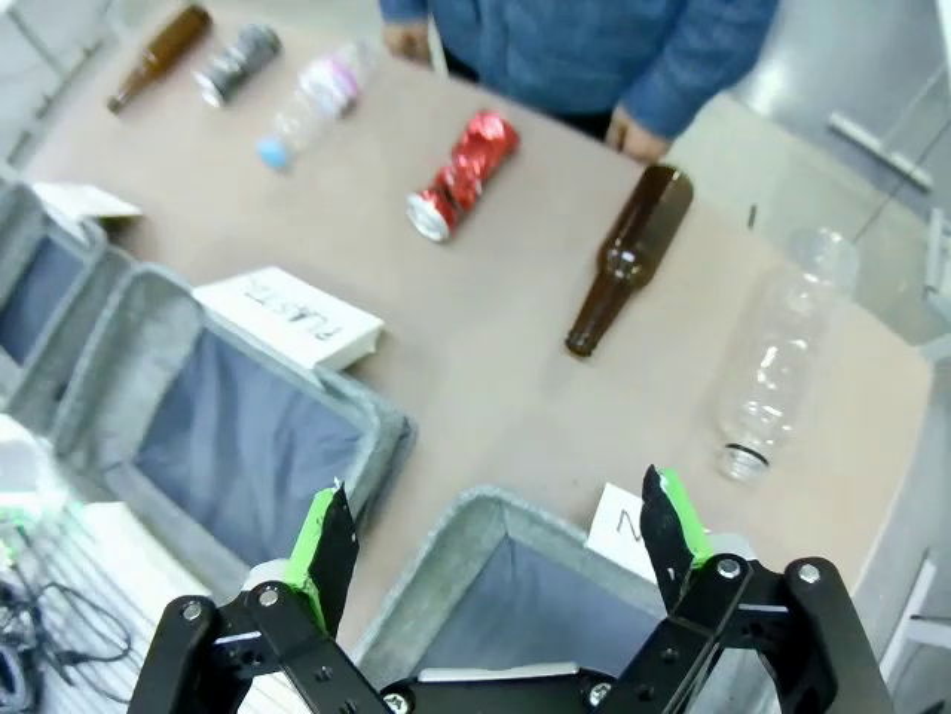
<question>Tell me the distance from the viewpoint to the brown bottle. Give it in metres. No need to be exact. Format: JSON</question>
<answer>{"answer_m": 0.43}</answer>
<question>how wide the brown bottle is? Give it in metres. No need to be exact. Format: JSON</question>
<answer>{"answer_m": 0.05}</answer>
